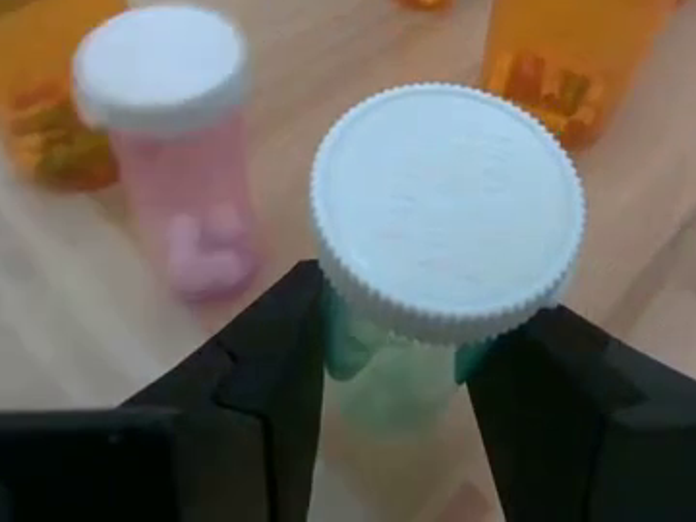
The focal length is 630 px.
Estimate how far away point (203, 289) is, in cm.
13.5
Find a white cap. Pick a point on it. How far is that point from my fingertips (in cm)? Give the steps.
Where the fingertips would meet: at (389, 290), depth ≈ 11.0 cm
White cap: at (445, 215), depth ≈ 7.2 cm
Ahead = object depth − fingertip depth = 7.2 − 11.0 = -3.8 cm
Right of the fingertips ≈ 0.3 cm
Down from the fingertips ≈ -1.5 cm
Total distance = √(ahead² + right² + down²) = √((-3.8)² + 0.3² + (-1.5)²) = 4.1 cm
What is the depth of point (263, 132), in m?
0.172
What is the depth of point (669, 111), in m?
0.183
